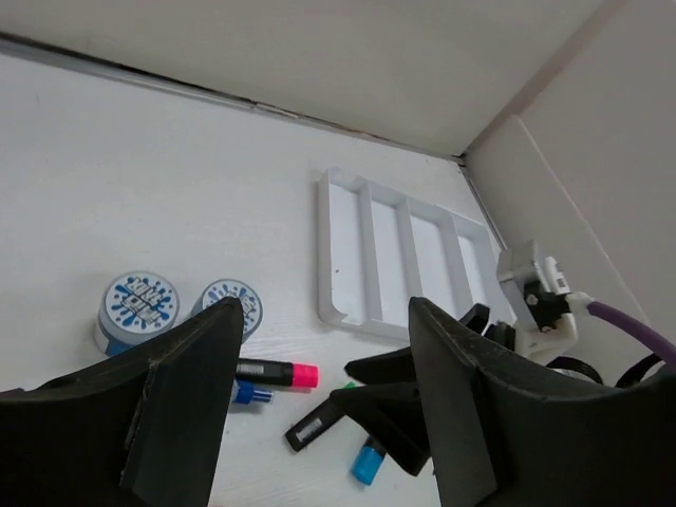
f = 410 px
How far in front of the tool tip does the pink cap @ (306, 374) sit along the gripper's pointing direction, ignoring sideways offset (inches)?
about 4.4in
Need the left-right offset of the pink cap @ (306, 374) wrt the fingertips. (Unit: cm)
left by 3.2cm
